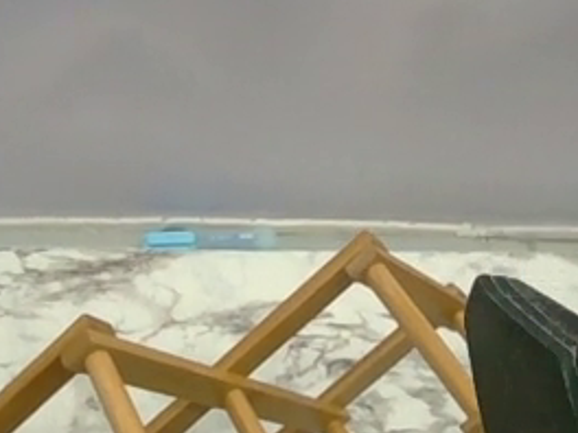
Query: I wonder if point (204, 40) is further away from the camera than point (351, 211).
1: No 2: Yes
Result: 1
Query: For this image, determine the depth of point (423, 68).
1: 37.2 cm 2: 75.1 cm
Result: 2
Query: How far is point (204, 40) from point (9, 283)?
1: 7.6 cm 2: 13.8 cm 3: 25.0 cm
Result: 3
